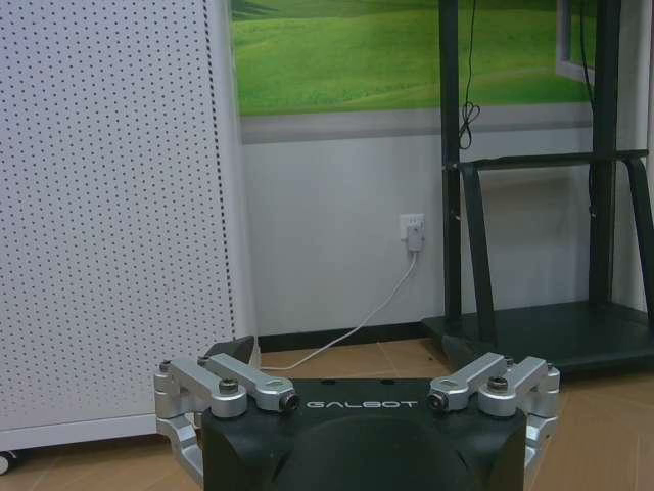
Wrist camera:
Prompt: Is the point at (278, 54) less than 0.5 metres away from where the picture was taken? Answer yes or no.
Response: no

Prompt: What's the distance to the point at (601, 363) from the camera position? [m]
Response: 0.99 metres

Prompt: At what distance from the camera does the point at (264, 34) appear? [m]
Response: 1.23 metres

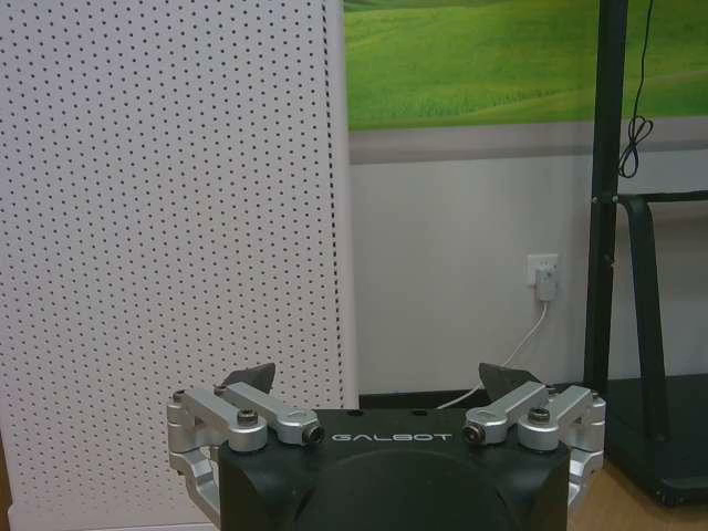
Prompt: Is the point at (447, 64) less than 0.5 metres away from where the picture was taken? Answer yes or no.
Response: no

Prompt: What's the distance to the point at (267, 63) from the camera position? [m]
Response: 0.59 metres

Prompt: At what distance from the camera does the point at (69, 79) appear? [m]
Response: 0.59 metres

